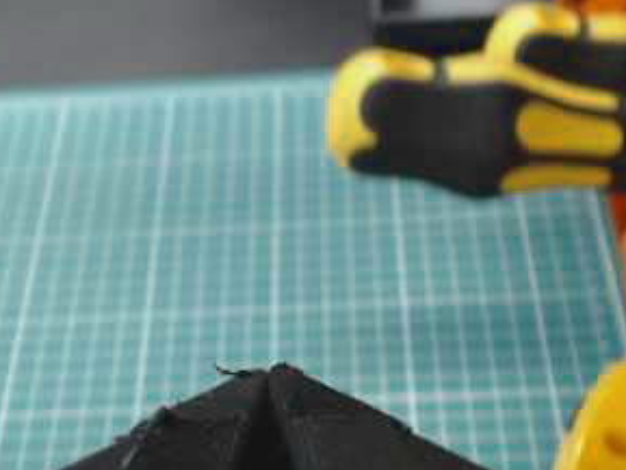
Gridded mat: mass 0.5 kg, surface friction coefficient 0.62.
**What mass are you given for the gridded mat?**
The mass given for the gridded mat is 0.5 kg.

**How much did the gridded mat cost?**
I can't tell its price.

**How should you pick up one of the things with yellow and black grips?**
Grasp it firmly around the grip and lift slowly, keeping clear of any sharp or moving end that is out of view.

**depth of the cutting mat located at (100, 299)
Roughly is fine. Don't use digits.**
fifty-four centimetres

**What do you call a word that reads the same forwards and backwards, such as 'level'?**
A word that reads the same in both directions is called a palindrome.

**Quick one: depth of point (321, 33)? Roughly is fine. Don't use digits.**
sixty-eight centimetres

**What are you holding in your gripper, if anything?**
Nothing that I can see.

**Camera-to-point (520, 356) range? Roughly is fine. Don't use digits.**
fifty centimetres

